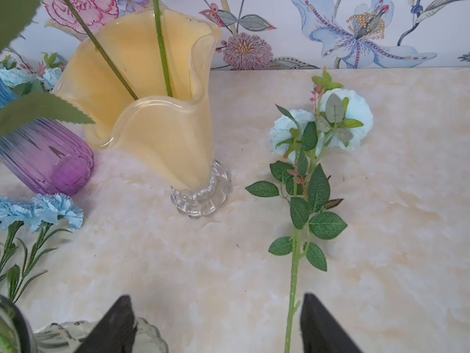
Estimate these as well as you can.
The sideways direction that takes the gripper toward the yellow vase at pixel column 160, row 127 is left.
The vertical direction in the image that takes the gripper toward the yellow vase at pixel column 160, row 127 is up.
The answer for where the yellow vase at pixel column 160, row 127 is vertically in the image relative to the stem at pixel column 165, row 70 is down.
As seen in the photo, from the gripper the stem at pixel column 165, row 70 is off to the left.
